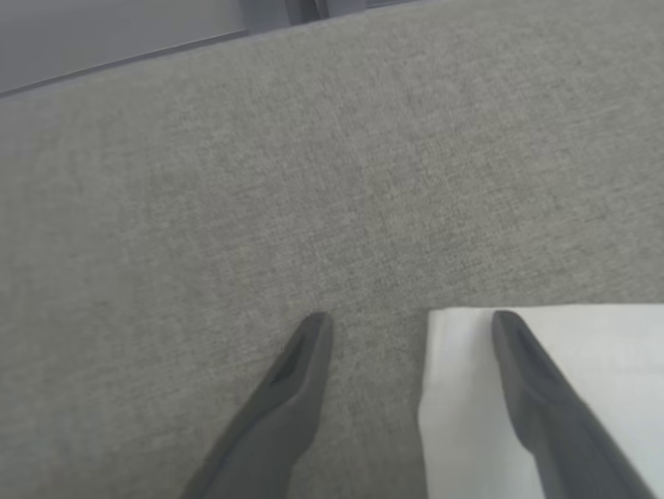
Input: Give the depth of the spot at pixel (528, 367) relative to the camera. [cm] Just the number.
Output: 7.8
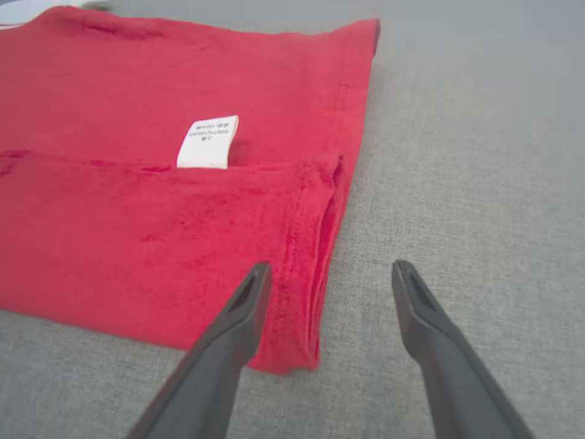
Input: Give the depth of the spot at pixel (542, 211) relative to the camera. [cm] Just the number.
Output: 14.7
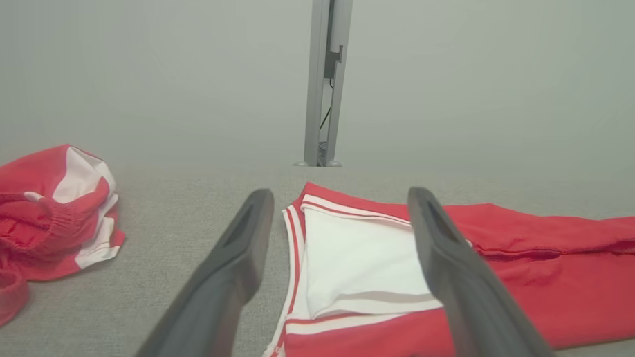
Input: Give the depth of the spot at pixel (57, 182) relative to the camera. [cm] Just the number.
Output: 31.7
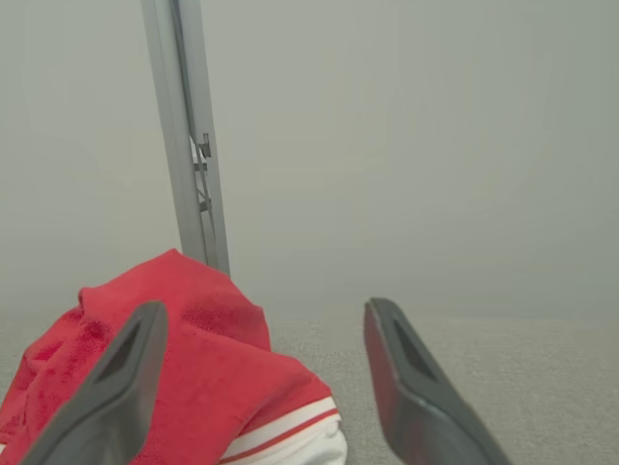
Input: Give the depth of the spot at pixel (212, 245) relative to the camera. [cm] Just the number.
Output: 76.0
